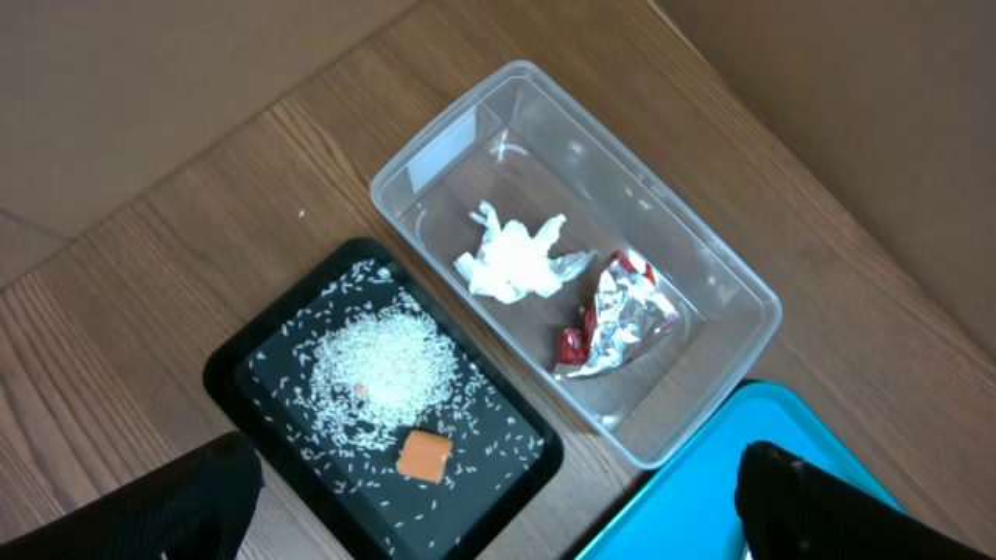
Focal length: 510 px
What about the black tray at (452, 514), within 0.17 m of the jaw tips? no
